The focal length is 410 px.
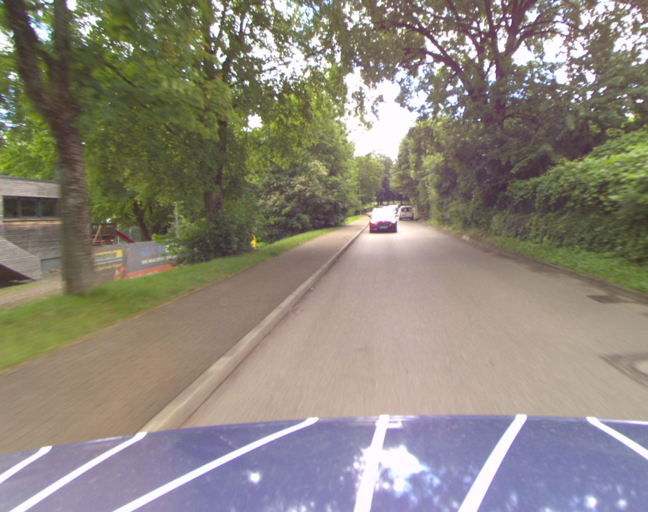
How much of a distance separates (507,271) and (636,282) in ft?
11.7

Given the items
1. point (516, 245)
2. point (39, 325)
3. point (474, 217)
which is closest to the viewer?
point (39, 325)

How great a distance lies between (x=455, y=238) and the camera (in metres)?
20.5

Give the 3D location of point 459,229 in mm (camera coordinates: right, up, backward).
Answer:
(8284, 1568, -23519)

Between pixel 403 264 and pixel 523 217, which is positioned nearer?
pixel 403 264

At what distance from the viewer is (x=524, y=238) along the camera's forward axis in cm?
1296

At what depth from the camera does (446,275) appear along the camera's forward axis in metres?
9.70

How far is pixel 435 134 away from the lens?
23.9 m

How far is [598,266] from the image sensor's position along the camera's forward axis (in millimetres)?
7859

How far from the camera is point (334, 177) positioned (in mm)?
30663

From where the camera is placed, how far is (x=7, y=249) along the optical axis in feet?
60.5

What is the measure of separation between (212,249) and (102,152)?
13.6 feet

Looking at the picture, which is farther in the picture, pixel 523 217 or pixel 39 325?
pixel 523 217

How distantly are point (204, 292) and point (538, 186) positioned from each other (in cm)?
1009

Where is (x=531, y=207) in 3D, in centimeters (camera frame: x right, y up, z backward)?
(734, 167, -1318)

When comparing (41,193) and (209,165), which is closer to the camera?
(209,165)

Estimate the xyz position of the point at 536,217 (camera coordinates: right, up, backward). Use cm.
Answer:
(679, 119, -1192)

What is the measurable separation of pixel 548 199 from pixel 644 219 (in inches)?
221

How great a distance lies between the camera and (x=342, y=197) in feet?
102

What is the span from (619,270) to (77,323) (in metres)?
9.14

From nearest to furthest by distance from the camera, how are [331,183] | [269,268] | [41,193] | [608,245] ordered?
[608,245] < [269,268] < [41,193] < [331,183]

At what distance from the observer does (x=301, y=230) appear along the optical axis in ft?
94.1

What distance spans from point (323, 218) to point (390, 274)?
729 inches
